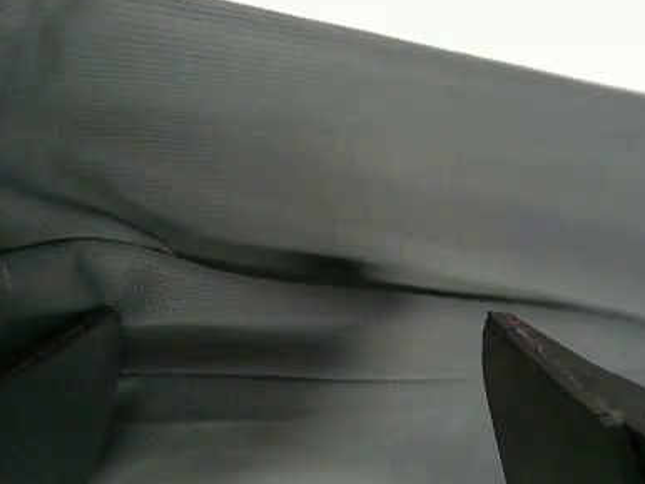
Input: how far is the spot at pixel x=584, y=264 from the spot at pixel x=584, y=474 in real life
Output: 0.150 m
Input: Of the spot at pixel x=584, y=474 and the spot at pixel x=351, y=74, which lies nearer to the camera?
Output: The spot at pixel x=584, y=474
Input: how much deeper in the frame is the spot at pixel x=584, y=264 than the spot at pixel x=35, y=45
Output: 0.100 m
